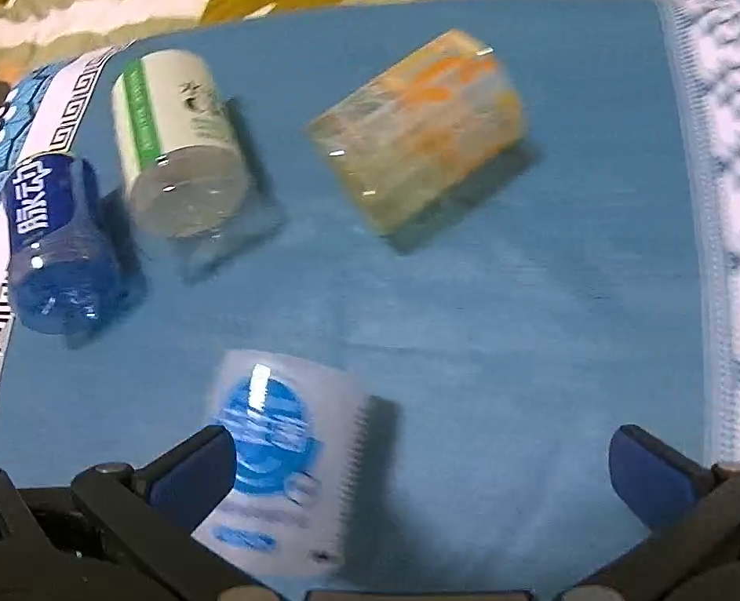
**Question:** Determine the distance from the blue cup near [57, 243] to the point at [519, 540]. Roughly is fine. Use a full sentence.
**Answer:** In the real scene, the blue cup near [57, 243] and the point at [519, 540] are separated by 248 mm, point to point.

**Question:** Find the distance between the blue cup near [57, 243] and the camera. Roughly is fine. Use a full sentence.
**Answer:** The estimated depth of the blue cup near [57, 243] from the camera is 258 mm.

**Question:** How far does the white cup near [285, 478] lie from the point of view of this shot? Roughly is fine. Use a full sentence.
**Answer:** The distance from the camera to the white cup near [285, 478] is 185 mm.

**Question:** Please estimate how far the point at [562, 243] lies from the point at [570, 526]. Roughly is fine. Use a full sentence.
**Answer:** The Euclidean distance from the point at [562, 243] to the point at [570, 526] measures 119 mm.

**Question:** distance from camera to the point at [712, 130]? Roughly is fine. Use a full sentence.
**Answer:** The camera is separated from the point at [712, 130] by 240 mm.

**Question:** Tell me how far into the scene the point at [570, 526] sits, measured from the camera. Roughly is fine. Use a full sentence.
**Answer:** In camera coordinates, the point at [570, 526] has a depth of 205 mm.

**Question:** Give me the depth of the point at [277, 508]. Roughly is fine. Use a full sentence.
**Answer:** Along the camera's viewing axis, the point at [277, 508] is 182 mm out.

